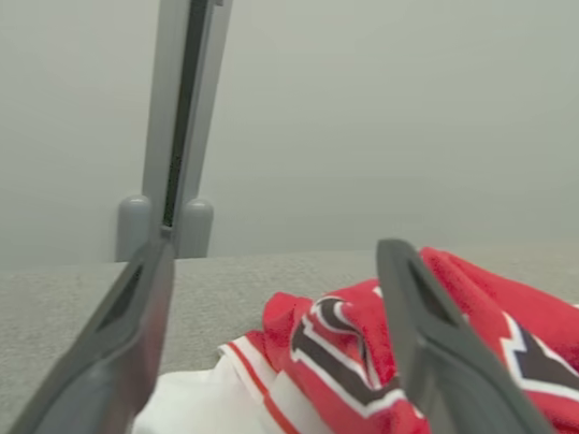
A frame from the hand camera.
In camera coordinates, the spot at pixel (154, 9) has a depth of 52.8 cm.
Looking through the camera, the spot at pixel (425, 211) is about 85.9 cm away.
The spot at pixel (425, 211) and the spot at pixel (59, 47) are 58.8 cm apart.
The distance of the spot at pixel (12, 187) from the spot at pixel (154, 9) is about 24.9 cm.
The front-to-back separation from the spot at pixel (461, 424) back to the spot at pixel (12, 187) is 50.3 cm.
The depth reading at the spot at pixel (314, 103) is 65.9 cm.
